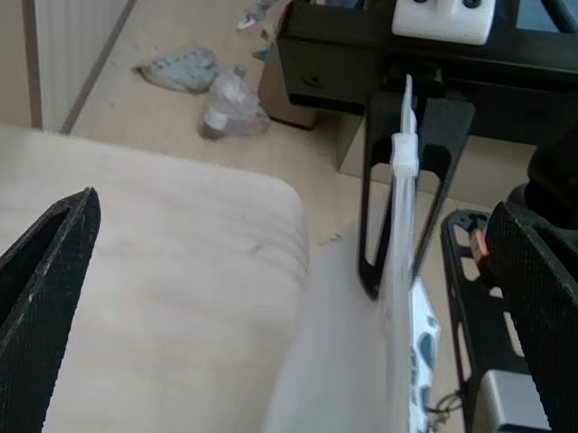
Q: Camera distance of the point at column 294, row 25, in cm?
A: around 18.8 centimeters
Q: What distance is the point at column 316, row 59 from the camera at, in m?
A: around 0.194 meters
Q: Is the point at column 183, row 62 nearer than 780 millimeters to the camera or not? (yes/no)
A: no
